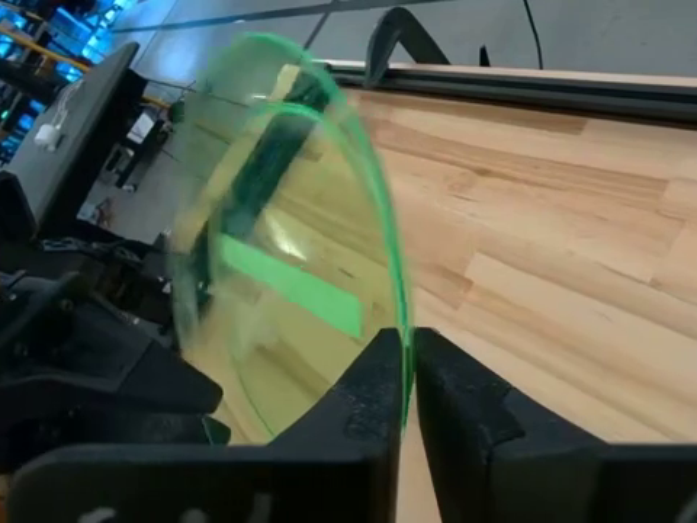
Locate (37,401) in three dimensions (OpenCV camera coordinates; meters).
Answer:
(-0.111, 0.050, 0.170)

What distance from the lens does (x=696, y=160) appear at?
0.30 metres

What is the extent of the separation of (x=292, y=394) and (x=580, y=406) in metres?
0.21

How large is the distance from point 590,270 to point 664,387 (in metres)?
0.09

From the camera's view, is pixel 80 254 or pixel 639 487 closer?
pixel 639 487

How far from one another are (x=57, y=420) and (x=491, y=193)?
336 mm

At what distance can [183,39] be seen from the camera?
13.883 feet

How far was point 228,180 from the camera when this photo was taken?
0.580 ft

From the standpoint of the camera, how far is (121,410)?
0.589ft

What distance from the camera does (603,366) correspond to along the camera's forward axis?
0.934ft

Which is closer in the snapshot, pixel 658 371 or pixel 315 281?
pixel 315 281

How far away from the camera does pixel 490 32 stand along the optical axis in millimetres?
1778

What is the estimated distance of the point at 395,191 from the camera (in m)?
0.47

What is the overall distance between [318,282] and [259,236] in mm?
31

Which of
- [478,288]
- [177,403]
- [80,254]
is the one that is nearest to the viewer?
[177,403]

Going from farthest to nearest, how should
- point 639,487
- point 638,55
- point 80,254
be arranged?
point 638,55 → point 80,254 → point 639,487

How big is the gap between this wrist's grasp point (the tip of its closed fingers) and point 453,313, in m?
0.27

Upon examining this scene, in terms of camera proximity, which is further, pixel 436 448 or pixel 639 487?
pixel 436 448

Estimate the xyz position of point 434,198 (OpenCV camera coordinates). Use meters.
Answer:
(0.081, -0.058, 0.434)

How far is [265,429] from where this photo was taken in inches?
6.84

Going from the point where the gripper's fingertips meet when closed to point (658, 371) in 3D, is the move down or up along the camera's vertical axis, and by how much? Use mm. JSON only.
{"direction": "down", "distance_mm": 45}

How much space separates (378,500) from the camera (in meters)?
0.04

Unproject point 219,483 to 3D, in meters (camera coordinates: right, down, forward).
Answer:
(-0.009, 0.016, 0.035)

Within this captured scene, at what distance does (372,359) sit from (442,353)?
0.046ft

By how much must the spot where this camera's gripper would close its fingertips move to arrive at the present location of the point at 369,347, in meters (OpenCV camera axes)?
(-0.011, -0.002, -0.017)

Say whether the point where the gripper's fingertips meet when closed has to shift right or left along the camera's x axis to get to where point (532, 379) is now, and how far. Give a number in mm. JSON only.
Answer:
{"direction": "right", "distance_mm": 109}

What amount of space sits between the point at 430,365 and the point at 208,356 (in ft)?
0.43
